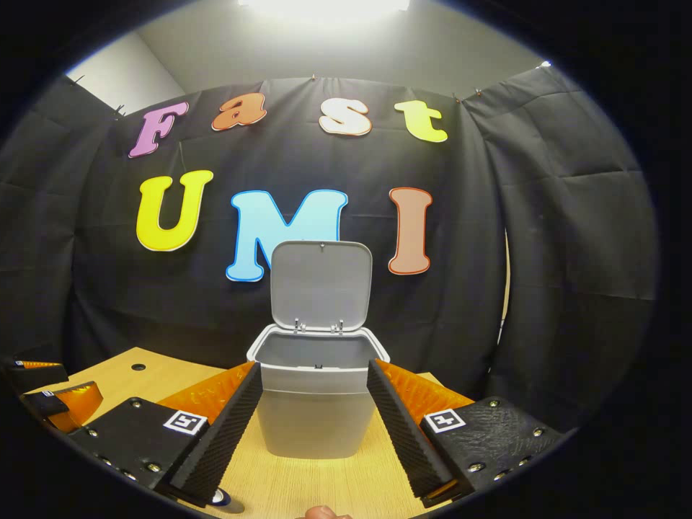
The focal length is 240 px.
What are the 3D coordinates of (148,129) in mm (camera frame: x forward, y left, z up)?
(521, 783, 641)

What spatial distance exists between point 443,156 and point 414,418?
858mm

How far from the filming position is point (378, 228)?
2.153ft

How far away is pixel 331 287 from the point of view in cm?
43.0

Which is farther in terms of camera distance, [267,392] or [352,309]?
[352,309]

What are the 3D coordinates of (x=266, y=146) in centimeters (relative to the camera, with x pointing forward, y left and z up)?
(62.3, 24.1, 41.5)

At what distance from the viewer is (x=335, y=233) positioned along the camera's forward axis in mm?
623

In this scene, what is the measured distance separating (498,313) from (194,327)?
103.4cm

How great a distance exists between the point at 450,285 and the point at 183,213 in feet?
2.909

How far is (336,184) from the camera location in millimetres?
643

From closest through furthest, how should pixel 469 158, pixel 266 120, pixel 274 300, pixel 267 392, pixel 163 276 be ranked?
pixel 267 392
pixel 274 300
pixel 163 276
pixel 266 120
pixel 469 158

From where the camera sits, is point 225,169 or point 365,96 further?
point 365,96

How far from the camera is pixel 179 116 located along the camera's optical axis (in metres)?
0.567

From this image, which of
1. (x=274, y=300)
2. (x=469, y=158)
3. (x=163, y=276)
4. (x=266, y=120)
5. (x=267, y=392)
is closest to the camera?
(x=267, y=392)

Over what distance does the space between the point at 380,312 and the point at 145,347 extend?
33.97 inches

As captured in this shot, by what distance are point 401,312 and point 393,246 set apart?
0.231 m

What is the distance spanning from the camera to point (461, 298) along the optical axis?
694 mm

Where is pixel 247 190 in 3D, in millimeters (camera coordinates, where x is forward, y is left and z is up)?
(608, 284, 235)

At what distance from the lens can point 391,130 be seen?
2.245 feet

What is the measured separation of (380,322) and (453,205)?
49.4 centimetres

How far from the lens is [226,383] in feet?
0.328

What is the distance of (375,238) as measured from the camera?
65.6 cm

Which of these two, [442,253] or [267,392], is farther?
[442,253]
